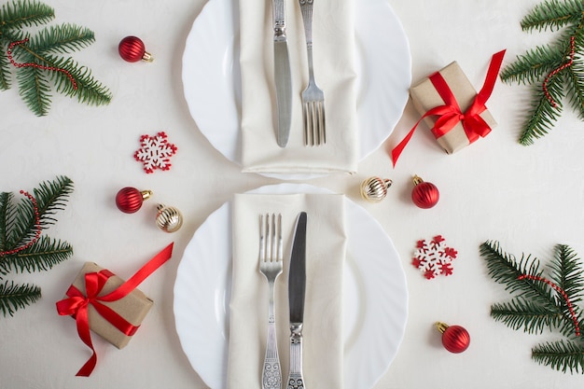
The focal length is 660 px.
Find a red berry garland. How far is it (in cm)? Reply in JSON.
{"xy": [558, 71], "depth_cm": 71.3}
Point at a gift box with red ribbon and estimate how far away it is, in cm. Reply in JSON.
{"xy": [108, 304], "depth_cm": 69.9}
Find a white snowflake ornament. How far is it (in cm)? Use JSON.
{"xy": [434, 257], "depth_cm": 71.4}
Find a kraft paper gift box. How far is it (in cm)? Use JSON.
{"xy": [435, 100], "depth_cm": 69.4}
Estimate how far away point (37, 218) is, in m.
0.722
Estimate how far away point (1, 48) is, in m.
0.741
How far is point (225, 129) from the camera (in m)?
0.706
